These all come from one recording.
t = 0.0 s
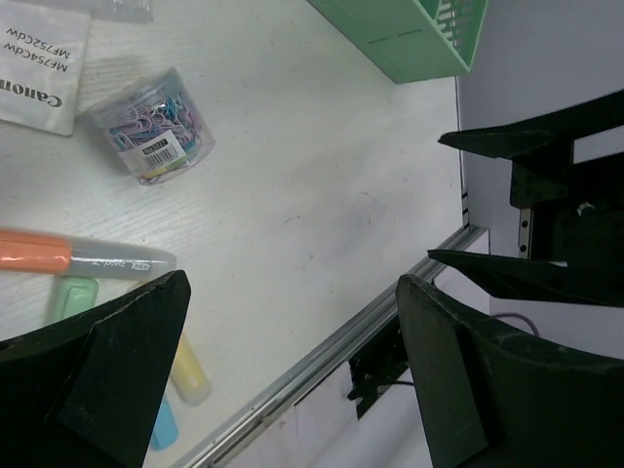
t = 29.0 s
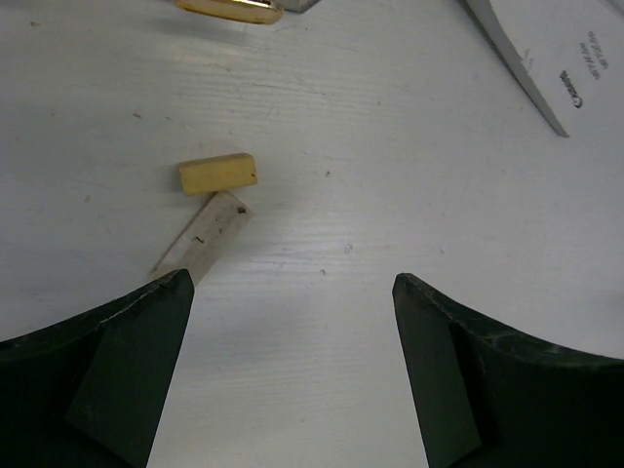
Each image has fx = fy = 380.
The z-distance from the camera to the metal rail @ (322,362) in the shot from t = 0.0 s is 45 cm.
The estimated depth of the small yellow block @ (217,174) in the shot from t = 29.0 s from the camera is 17 cm.
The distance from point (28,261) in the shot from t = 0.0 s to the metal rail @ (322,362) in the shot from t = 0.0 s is 32 cm.
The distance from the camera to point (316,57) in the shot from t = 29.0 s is 18 cm.
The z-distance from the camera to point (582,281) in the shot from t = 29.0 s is 29 cm.
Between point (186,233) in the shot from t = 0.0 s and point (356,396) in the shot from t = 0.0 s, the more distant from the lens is point (356,396) in the shot from t = 0.0 s.
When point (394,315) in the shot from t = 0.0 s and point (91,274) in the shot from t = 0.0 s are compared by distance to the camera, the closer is point (91,274) in the shot from t = 0.0 s.
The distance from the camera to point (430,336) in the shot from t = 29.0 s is 11 cm.
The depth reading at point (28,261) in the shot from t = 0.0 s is 22 cm.
